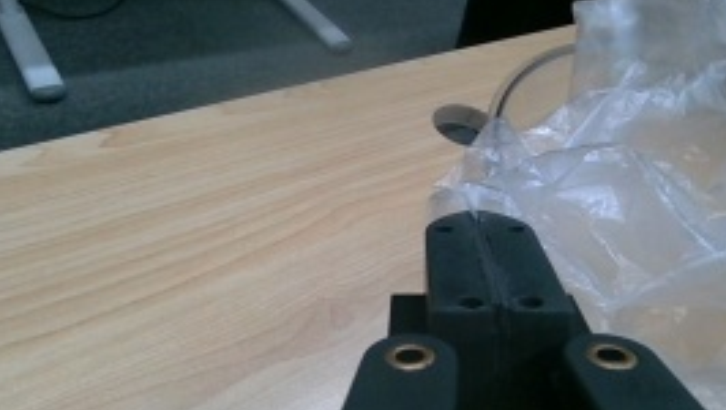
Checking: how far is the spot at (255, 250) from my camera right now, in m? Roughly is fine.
About 0.31 metres.
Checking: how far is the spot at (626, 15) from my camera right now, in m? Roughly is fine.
About 0.16 metres.
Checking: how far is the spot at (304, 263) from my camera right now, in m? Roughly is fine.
About 0.30 metres.
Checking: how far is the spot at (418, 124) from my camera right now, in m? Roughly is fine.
About 0.41 metres.
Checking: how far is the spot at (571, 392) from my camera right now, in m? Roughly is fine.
About 0.07 metres.
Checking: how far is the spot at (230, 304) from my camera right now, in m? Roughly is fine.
About 0.28 metres.
